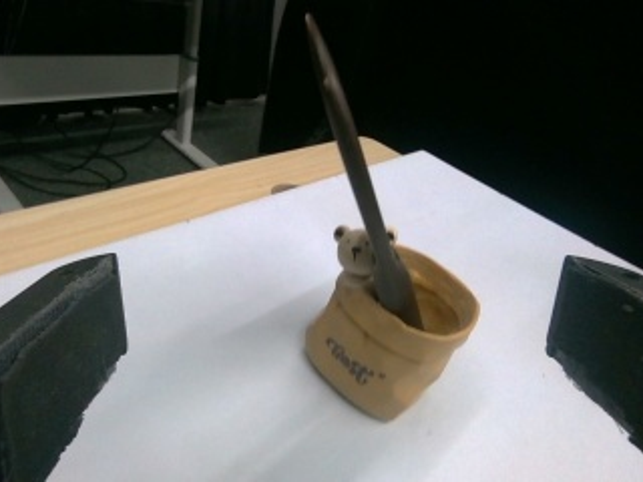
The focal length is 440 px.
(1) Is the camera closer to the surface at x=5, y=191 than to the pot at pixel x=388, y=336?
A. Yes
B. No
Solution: B. No
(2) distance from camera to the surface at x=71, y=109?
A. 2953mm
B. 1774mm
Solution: B. 1774mm
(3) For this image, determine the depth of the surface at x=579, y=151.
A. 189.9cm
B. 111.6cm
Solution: B. 111.6cm
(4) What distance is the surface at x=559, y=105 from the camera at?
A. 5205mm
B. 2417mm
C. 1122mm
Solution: C. 1122mm
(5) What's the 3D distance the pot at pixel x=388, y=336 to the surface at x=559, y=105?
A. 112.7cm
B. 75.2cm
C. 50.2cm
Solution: A. 112.7cm
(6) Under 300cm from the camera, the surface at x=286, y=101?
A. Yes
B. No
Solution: A. Yes
